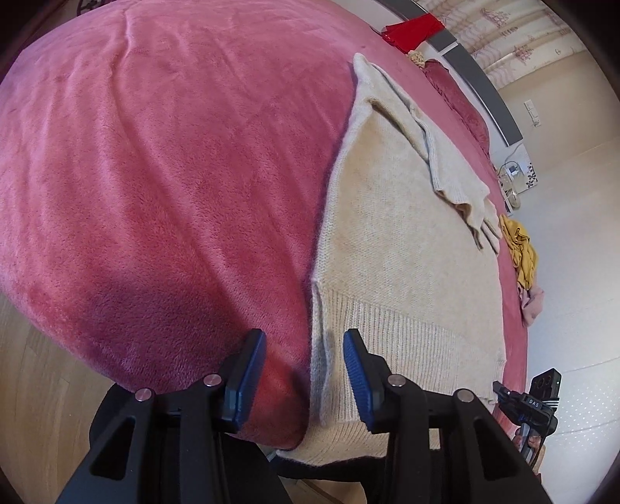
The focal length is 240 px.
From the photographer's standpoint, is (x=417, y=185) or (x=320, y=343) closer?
(x=320, y=343)

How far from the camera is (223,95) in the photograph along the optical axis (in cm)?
14.0

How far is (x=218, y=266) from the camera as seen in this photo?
0.403 ft

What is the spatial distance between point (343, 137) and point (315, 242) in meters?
0.134

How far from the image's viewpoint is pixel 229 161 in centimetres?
13.9

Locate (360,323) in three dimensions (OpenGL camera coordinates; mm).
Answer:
(39, -38, -160)

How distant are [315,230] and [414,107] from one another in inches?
13.08

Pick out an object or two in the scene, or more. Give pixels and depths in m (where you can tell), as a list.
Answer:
- yellow garment (520, 248)
- red cloth (412, 28)
- sleeve (433, 147): 0.300 m
- cream sweater (403, 248): 0.207 m
- pink plush blanket (162, 163): 0.111 m

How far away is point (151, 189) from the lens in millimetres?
105

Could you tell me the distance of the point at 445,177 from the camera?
0.982 ft

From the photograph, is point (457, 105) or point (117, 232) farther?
point (457, 105)

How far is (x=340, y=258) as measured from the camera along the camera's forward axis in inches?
6.36

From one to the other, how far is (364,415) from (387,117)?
1.049 feet

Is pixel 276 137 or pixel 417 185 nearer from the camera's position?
pixel 276 137

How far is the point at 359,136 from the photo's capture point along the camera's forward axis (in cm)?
21.1

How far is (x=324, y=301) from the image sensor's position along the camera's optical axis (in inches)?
5.71

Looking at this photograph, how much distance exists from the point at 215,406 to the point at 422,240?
236 mm

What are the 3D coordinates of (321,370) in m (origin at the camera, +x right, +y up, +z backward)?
(0.010, -0.062, -0.134)
